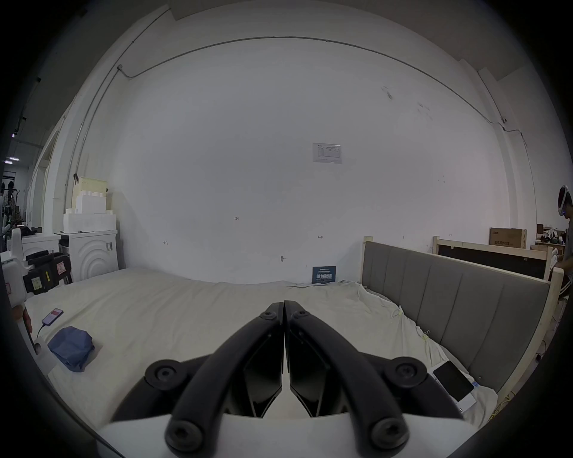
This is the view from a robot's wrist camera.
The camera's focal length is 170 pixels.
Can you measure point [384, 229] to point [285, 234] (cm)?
80 cm
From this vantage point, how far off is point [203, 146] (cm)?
116 cm
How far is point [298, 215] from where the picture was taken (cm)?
120 cm
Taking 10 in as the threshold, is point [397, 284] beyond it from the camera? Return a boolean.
true
